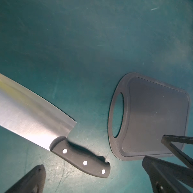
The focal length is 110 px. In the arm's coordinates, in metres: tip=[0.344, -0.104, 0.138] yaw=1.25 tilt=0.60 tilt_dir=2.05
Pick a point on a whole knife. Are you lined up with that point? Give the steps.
Whole knife: pixel (38, 120)
Going straight down, the gripper lands at: (69, 127)
Gap right in the image ≈ -0.052 m
Gap up in the image ≈ 0.017 m
Image right, in the arm's axes = (cos(yaw), sin(yaw)) = (cos(1.25), sin(1.25)) = (0.315, 0.949)
Image up, in the arm's axes = (-sin(yaw), cos(yaw)) = (-0.949, 0.315)
Move = gap right · image right + gap up · image up = -0.052 · (0.315, 0.949) + 0.017 · (-0.949, 0.315) = (-0.033, -0.044) m
Target = tip + move = (0.344, -0.104) + (-0.033, -0.044) = (0.311, -0.148) m
Distance to move = √((-0.033)² + (-0.044)²) = 0.055 m
Lined up (within 0.02 m)? 0.055 ≥ 0.02, so no
